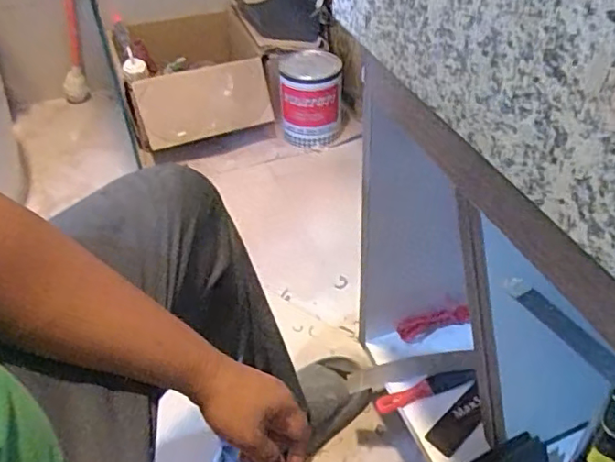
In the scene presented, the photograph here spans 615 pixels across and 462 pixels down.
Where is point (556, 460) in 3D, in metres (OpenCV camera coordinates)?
(0.318, 0.293, 0.720)

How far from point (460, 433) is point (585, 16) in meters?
0.616

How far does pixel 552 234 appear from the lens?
1.205 feet

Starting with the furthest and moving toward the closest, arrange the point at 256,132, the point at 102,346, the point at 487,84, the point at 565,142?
the point at 256,132
the point at 102,346
the point at 487,84
the point at 565,142

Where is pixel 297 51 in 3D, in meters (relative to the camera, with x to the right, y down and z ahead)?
(-0.026, -0.499, 1.611)

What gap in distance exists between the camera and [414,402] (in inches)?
30.87

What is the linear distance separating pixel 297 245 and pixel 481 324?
0.637m

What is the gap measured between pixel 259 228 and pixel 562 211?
1059mm

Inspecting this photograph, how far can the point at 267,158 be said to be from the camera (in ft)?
5.206

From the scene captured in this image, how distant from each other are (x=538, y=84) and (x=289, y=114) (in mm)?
1301

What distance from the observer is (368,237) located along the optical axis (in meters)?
0.802

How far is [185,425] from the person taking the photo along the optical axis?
37.59 inches

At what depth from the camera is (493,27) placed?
12.77 inches

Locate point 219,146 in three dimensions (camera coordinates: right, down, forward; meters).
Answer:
(-0.249, -0.240, 1.650)

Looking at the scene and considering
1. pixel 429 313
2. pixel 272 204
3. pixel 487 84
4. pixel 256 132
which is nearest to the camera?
pixel 487 84

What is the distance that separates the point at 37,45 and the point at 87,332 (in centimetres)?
151.6

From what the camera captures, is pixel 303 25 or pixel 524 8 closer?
pixel 524 8

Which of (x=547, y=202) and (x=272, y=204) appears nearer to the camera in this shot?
(x=547, y=202)

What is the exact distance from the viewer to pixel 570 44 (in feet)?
0.893

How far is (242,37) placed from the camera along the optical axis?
64.86 inches

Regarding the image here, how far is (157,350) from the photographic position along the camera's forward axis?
1.626ft

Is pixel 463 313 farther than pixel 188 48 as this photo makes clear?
No

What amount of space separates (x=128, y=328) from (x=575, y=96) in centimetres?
37.8
